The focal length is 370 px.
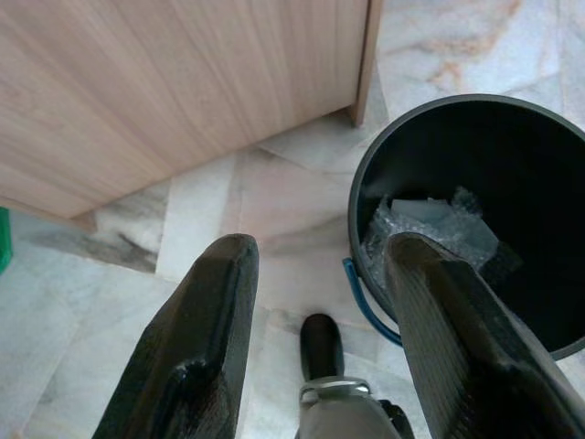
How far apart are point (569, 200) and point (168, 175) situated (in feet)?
1.942

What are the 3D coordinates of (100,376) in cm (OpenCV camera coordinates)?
(-35.3, 28.5, 65.4)

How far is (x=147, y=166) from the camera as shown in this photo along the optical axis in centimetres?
58.8

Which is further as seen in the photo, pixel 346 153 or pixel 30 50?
pixel 346 153

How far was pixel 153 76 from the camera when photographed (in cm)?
40.5

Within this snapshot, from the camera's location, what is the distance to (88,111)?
0.414m

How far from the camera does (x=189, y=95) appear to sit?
1.510 feet

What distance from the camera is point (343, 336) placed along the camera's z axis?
633mm

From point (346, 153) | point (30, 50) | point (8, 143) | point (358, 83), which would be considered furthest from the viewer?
point (346, 153)

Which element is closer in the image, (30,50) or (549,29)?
(30,50)

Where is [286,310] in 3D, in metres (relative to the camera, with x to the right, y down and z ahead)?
(-0.018, 0.165, 0.653)

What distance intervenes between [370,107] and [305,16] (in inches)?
13.81

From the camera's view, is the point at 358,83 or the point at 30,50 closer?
the point at 30,50

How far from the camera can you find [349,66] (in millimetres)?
544

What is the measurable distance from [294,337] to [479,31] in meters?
0.718

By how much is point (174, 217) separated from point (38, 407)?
1.345 ft

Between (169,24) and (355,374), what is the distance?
1.859 feet

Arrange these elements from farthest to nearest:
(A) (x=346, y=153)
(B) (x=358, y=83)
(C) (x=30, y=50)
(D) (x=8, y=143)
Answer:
(A) (x=346, y=153), (B) (x=358, y=83), (D) (x=8, y=143), (C) (x=30, y=50)

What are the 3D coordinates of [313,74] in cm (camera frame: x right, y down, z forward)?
(2.5, -20.5, 52.7)

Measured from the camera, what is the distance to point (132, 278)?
692 millimetres

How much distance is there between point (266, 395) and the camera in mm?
620

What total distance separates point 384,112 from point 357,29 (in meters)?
0.277

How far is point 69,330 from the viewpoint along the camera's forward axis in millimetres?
678
